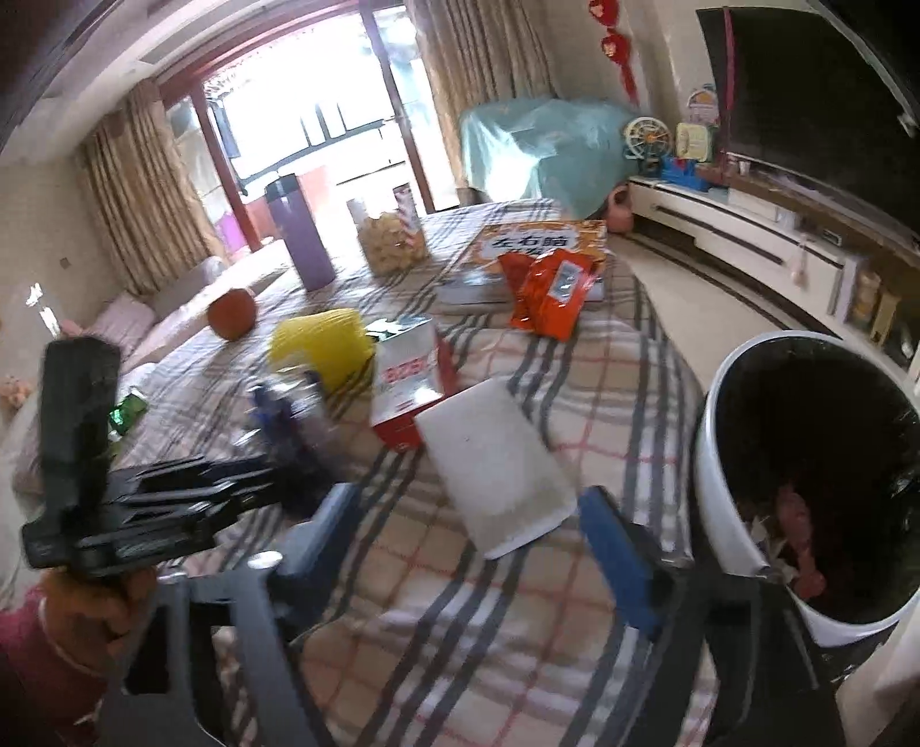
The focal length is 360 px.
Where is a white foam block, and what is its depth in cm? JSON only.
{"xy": [509, 491], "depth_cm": 15.2}
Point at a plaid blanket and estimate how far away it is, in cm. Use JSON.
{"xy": [439, 644], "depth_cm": 12.6}
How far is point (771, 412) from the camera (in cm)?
18.4
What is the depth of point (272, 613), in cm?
5.4
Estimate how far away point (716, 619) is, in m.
0.053
